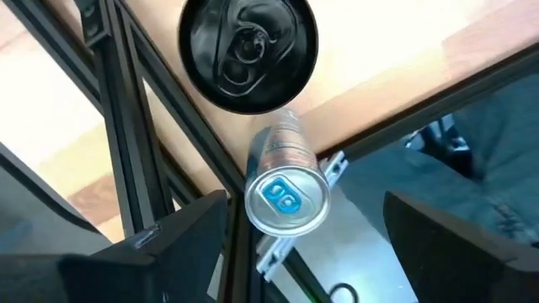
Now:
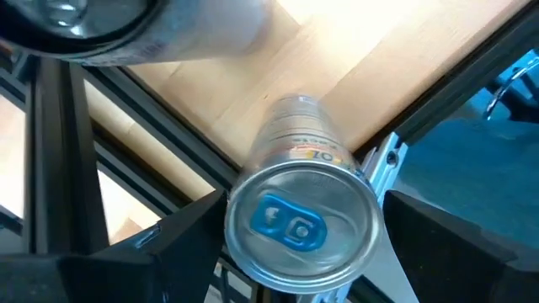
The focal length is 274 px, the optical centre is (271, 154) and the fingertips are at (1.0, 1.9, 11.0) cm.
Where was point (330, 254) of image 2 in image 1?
[298, 218]
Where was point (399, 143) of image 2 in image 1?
[343, 159]
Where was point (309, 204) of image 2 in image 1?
[295, 188]
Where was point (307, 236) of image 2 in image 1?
[290, 206]
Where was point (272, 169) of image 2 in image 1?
[281, 168]
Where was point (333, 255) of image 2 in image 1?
[299, 218]
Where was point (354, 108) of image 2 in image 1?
[320, 128]
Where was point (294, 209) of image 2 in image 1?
[287, 189]
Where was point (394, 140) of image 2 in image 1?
[341, 156]
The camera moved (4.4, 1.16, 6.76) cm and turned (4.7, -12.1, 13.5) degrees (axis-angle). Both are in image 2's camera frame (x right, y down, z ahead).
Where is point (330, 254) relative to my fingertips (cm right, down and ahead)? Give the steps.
Same point in image 1: (298, 218)
Lens distortion: small
Without the rotation = (298, 218) rotated by (-4.7, 12.1, -13.5) degrees = (378, 230)
Disparity in x = 378 - 330 = 48 px
Pixels from centre = 378 - 271 = 107 px
Depth = (focal length * move right - pixels from centre * move ahead) / disparity = (274 * 4.4 - 107 * 6.76) / 48 = (1205.6 - 723.32) / 48 = 482.28 / 48 = 10.0 cm
Right of the camera = (x - centre x) * depth / focal length = (330 - 271) * 10.0 / 274 = 2.2 cm
Down from the camera = (y - centre y) * depth / focal length = (254 - 154) * 10.0 / 274 = 3.6 cm
Offset = (right, down, depth) - fingertips = (2.2, 3.6, 10.0) - (1.0, 1.9, 11.0) = (1.2, 1.7, -1.0) cm
Between the fingers? maybe
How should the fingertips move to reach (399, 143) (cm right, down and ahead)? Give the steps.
Same point in image 1: (343, 159)
Lens distortion: small
Without the rotation = (343, 159) rotated by (-4.7, 12.1, -13.5) degrees = (411, 157)
Disparity in y = 157 - 143 = 14 px
Pixels from centre = 157 - 154 = 3 px
Depth = (focal length * move down - pixels from centre * move ahead) / disparity = (274 * 1.16 - 3 * 6.76) / 14 = (317.84 - 20.28) / 14 = 297.56 / 14 = 21.3 cm
Right of the camera = (x - centre x) * depth / focal length = (399 - 271) * 21.3 / 274 = 10.0 cm
Down from the camera = (y - centre y) * depth / focal length = (143 - 154) * 21.3 / 274 = -0.9 cm
Offset = (right, down, depth) - fingertips = (10.0, -0.9, 21.3) - (1.0, 1.9, 11.0) = (9.0, -2.8, 10.3) cm
Between the fingers? no
